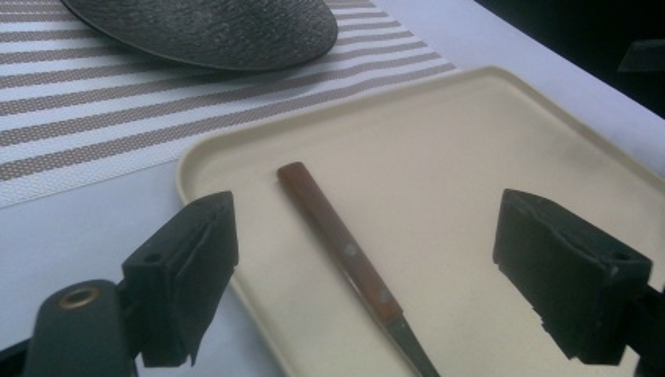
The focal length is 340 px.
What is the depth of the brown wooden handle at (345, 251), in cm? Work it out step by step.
Actual span ≈ 9.8 cm
Endpoints: (286, 165), (393, 319)
Span in pixels = √((393 - 286)² + (319 - 165)²) = 188 px
Depth = focal length × actual span / span in pixels = 340 × 9.8 / 188 = 17.7 cm
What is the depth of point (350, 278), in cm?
17.1
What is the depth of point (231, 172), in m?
0.193
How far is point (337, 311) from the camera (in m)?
0.159
